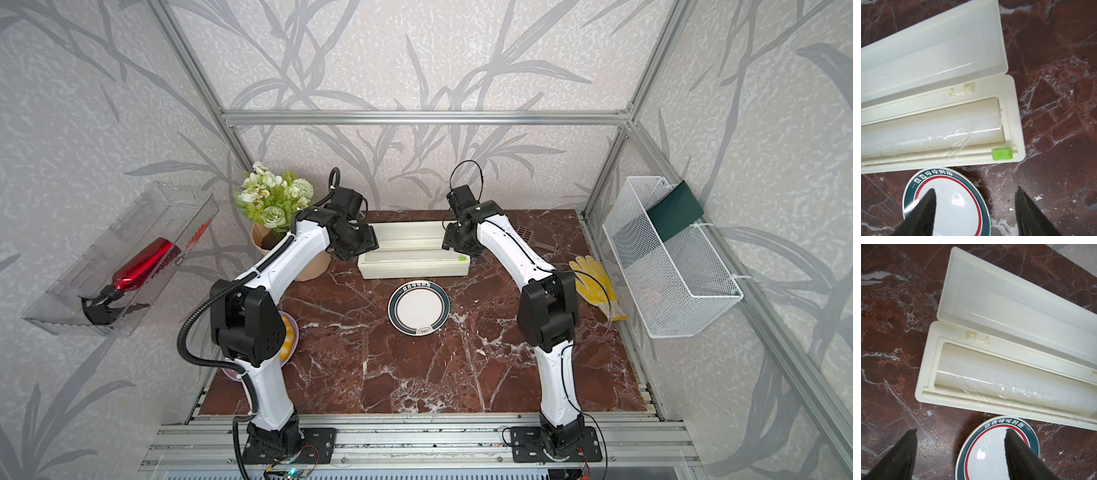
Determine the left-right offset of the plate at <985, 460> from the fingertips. 49 millimeters to the right, more or less.
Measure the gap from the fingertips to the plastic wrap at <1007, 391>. 110 millimeters away.
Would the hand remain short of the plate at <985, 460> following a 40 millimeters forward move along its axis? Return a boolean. true
